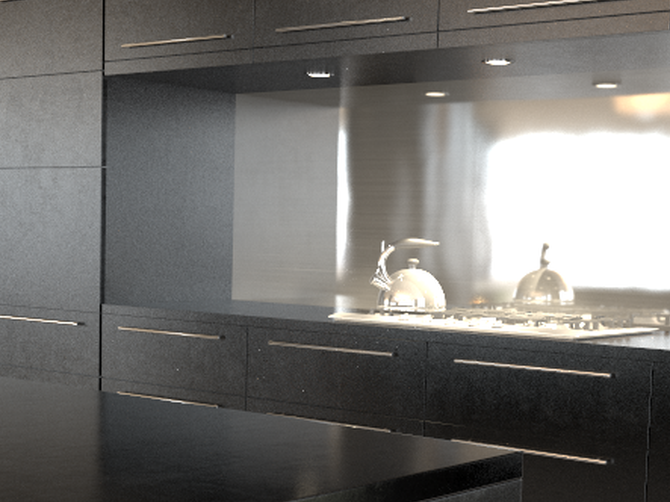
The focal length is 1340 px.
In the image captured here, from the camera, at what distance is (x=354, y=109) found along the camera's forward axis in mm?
4989

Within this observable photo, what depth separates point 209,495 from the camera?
47.8 inches

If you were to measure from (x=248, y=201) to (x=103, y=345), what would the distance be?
2.89 feet

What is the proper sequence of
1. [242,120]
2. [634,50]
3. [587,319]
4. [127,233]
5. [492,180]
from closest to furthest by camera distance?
[634,50] → [587,319] → [492,180] → [127,233] → [242,120]

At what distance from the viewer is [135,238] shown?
4957 mm

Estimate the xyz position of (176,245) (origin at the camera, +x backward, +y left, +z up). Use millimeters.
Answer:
(-5124, 609, 18)

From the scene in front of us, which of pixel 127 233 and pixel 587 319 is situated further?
pixel 127 233

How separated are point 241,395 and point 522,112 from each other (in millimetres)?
1336

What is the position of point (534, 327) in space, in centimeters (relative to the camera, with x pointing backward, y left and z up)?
(-388, -58, -22)

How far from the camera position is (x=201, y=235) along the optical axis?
523 centimetres

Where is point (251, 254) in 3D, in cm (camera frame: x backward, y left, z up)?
(-531, 33, -2)

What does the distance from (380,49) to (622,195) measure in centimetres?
93

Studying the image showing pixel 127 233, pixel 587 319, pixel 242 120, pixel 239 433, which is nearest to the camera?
pixel 239 433

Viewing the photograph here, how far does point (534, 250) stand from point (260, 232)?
1.23 m

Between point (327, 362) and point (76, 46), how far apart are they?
1604 millimetres

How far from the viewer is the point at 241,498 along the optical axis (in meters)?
1.20

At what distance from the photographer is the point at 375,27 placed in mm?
4070

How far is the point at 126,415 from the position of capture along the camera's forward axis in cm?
172

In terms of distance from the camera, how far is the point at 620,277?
431cm

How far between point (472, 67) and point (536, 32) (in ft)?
2.05

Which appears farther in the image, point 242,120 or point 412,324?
point 242,120

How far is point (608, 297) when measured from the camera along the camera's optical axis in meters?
4.34

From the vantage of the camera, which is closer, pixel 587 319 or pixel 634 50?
pixel 634 50
